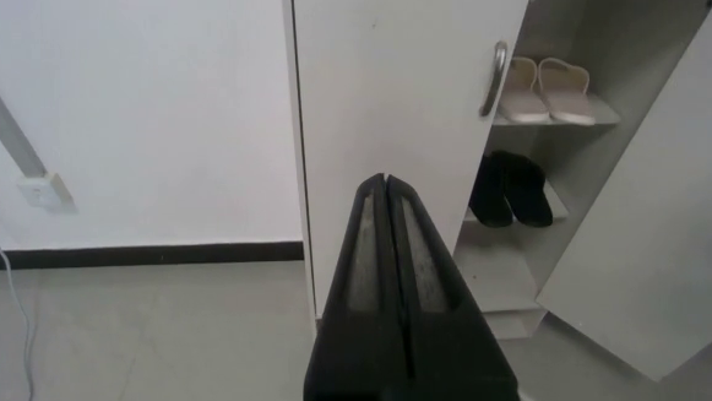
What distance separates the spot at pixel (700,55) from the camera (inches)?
Depth: 19.9 inches.
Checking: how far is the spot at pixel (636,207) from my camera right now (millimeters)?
About 649 millimeters.
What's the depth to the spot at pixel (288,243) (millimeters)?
Maybe 1074 millimeters.
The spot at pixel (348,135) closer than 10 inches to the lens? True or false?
False
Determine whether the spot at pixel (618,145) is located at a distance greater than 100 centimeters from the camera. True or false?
False
